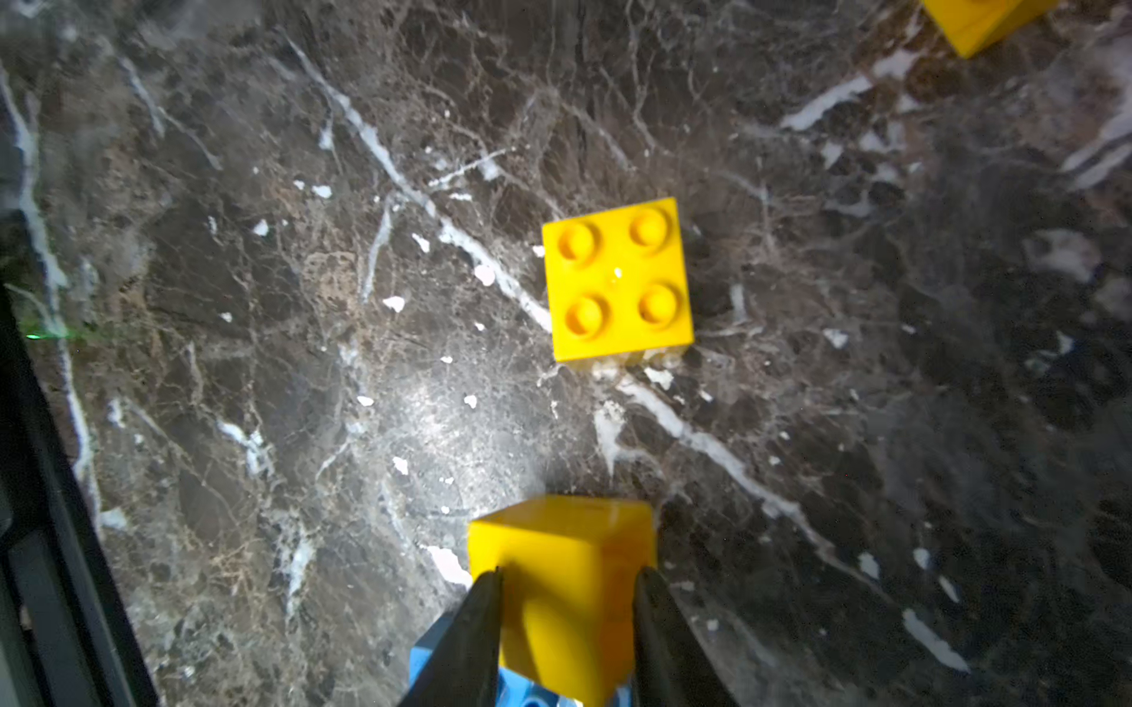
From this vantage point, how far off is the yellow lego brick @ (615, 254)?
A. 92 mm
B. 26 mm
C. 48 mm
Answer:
A
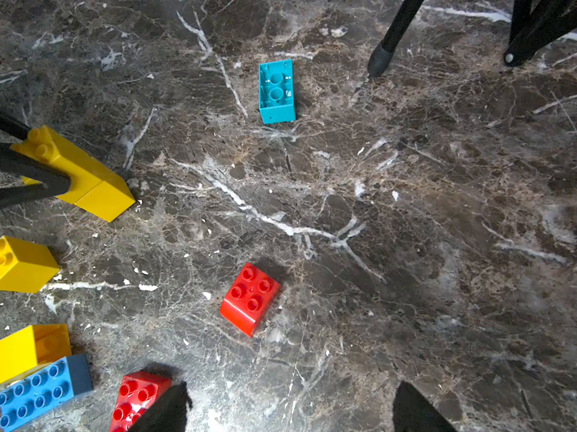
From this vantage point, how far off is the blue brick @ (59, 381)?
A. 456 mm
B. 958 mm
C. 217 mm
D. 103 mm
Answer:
C
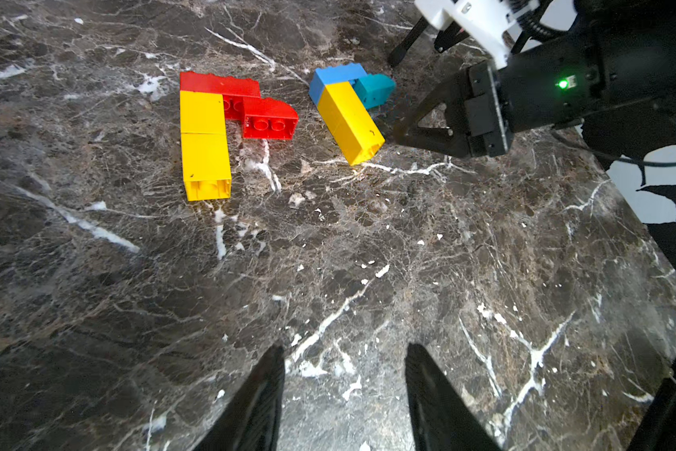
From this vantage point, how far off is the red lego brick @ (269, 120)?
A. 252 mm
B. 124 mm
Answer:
A
